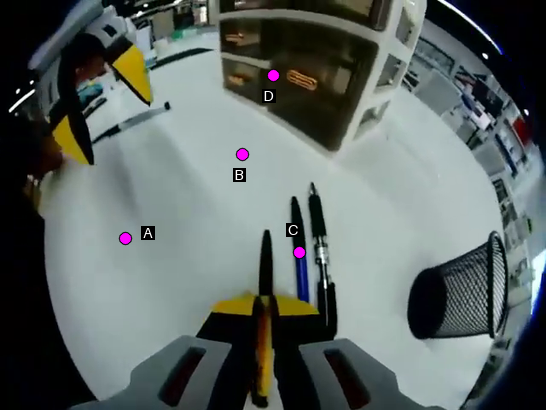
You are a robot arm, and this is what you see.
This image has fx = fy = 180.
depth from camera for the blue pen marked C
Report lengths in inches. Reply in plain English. Roughly 5.2in.
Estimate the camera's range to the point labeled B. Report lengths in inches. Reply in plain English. It's 7.3in away.
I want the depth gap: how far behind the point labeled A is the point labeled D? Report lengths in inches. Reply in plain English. Roughly 1.3in.
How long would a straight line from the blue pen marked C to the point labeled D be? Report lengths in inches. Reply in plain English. Just about 7.5in.
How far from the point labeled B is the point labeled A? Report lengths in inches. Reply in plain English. About 5.8in apart.
